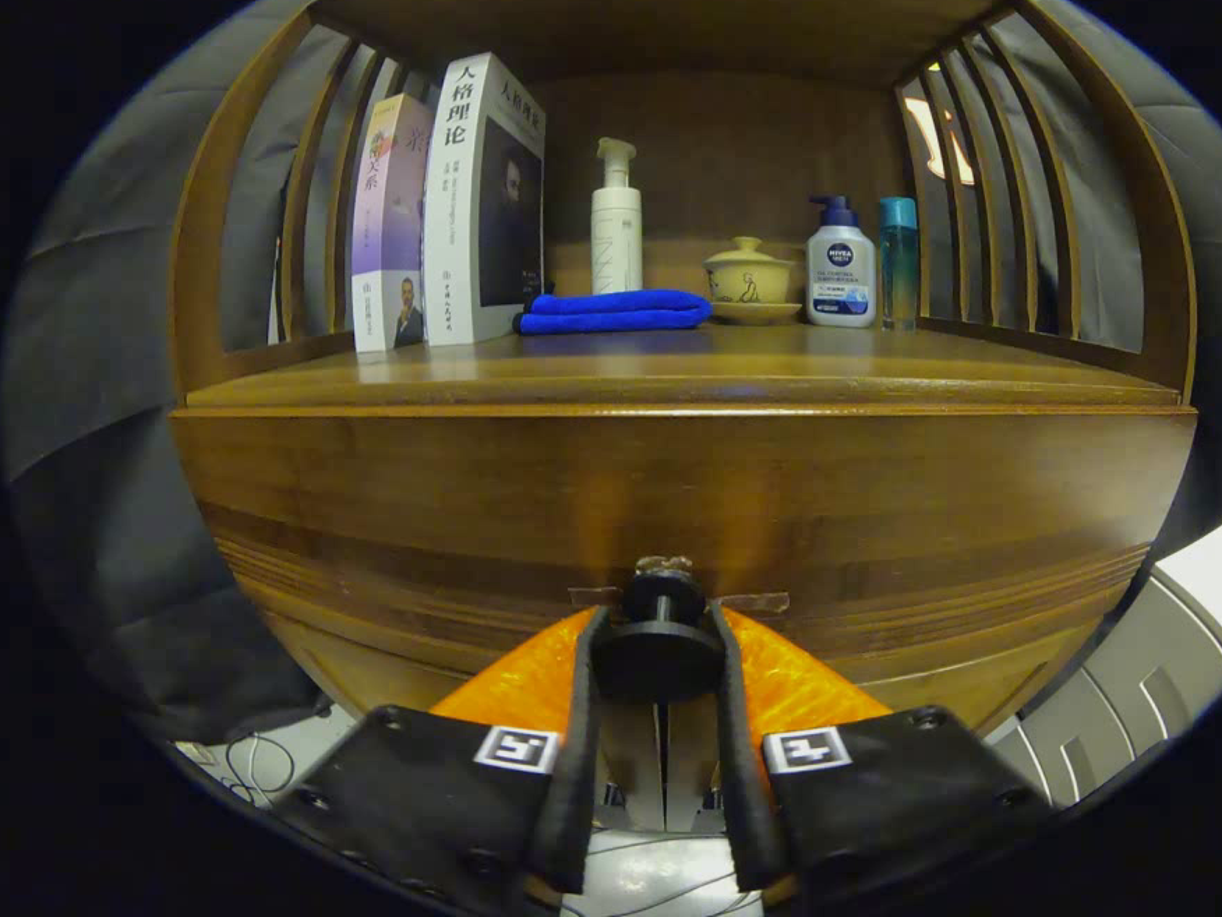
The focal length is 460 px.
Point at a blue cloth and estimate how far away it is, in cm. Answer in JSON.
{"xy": [647, 307], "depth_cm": 31.1}
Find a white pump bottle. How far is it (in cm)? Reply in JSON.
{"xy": [617, 217], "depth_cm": 33.7}
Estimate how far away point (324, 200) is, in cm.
23.2
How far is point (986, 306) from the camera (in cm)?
30.5
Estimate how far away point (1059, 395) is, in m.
0.12
